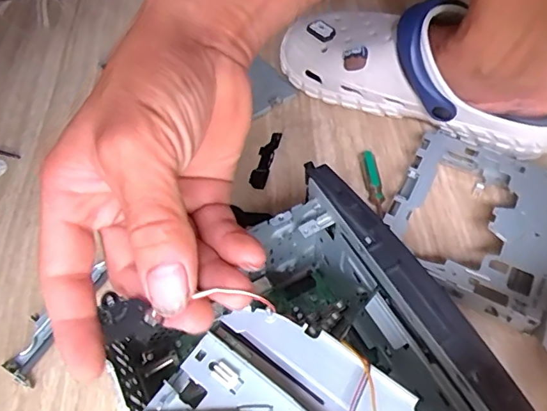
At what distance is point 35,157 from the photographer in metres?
0.471

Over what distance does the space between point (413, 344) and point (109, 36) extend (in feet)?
1.639

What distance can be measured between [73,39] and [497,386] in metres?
0.580

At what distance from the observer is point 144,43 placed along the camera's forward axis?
0.646 ft

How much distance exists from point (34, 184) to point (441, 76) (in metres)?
0.390

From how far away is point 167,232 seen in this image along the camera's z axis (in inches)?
6.91

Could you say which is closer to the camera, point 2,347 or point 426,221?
point 2,347

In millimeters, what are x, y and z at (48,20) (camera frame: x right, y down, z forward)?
(-288, -237, 591)

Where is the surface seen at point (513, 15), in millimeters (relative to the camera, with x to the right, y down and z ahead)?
(167, -132, 343)

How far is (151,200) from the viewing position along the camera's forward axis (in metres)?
0.175

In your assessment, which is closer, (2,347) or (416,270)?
(416,270)

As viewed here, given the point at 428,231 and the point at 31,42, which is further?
the point at 31,42

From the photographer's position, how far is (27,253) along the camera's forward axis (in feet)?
1.364

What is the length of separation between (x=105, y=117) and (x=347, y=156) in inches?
12.73

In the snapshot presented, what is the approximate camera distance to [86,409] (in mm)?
337

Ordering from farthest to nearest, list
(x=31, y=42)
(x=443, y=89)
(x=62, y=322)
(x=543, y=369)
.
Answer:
(x=31, y=42) > (x=443, y=89) > (x=543, y=369) > (x=62, y=322)

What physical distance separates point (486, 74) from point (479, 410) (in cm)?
26.4

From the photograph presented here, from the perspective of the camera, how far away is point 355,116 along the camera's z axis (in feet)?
1.620

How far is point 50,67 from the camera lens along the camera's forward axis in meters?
0.557

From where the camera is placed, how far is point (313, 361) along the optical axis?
7.83 inches

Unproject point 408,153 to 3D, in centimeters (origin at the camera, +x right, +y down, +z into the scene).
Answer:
(13.0, -5.1, 47.1)

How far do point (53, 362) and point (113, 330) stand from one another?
0.684 ft

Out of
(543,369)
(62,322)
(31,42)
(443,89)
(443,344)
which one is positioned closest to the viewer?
(62,322)
